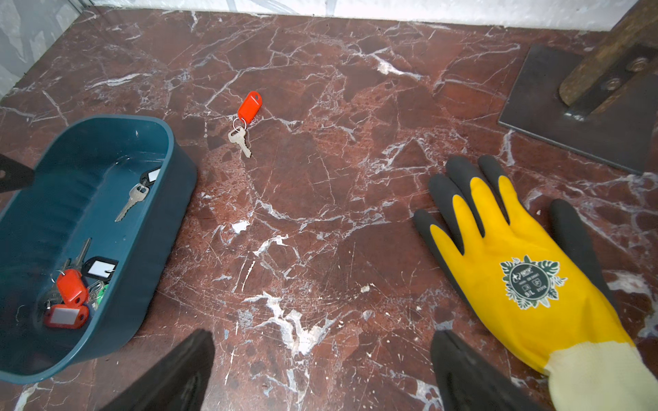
<question>How far is the dark base plate at [543, 103] in front of your fingers, counting only the direction they point? A rough figure will do.</question>
<answer>approximately 25 centimeters</answer>
<question>What advance is still needed to bring the fingertips level with the red tag at [247, 117]? A rough figure will do.</question>
<answer>approximately 28 centimeters</answer>
<question>left or right of the jaws: the dark base plate at [543, 103]</question>
<answer>right</answer>
<question>Identify whether the red tag at [247, 117] is left or right of the gripper in the image.</question>
<answer>left</answer>
